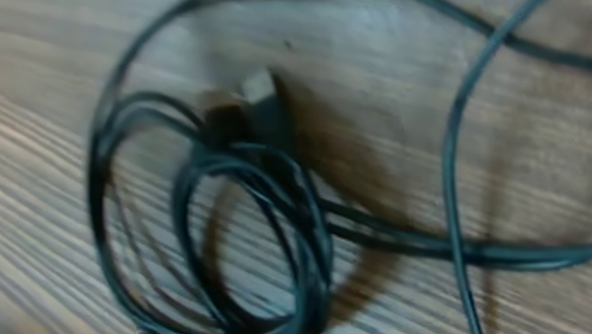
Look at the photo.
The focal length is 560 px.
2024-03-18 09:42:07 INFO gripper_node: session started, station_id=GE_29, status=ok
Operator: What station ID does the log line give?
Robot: GE_29
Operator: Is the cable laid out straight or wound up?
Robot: Mostly wound up in loops
Operator: Given the point at x=250, y=321 and the coil at x=310, y=255, return the one closer to the camera.
Robot: the coil at x=310, y=255
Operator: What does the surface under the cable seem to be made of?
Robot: It seems to be made of wood or a wood-look material.
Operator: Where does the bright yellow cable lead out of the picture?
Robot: The cable isn't yellow; it's dark, nearly black.
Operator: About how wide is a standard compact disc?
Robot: A standard compact disc is about 12 centimetres across.
